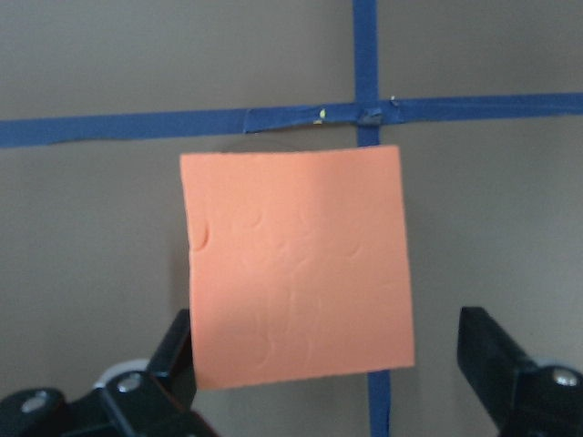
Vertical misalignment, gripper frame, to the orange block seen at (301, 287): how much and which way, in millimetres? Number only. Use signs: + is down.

-27

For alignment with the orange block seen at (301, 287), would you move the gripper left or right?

left

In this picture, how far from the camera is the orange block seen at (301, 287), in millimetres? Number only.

118

